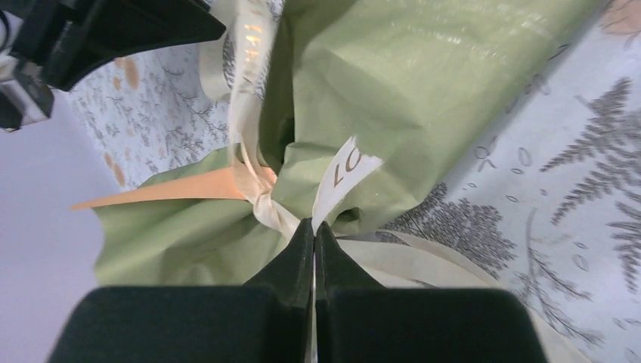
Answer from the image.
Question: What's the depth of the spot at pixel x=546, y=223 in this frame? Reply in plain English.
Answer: The spot at pixel x=546, y=223 has a depth from the camera of 16.6 cm.

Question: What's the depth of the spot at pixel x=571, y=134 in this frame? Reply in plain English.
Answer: The spot at pixel x=571, y=134 has a depth from the camera of 15.0 cm.

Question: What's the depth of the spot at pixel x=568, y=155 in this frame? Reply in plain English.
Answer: The spot at pixel x=568, y=155 has a depth from the camera of 15.3 cm.

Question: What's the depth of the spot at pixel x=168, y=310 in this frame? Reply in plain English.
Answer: The spot at pixel x=168, y=310 has a depth from the camera of 3.2 cm.

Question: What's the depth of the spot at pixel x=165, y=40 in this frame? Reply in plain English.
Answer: The spot at pixel x=165, y=40 has a depth from the camera of 23.9 cm.

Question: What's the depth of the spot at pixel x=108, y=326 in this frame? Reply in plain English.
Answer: The spot at pixel x=108, y=326 has a depth from the camera of 3.1 cm.

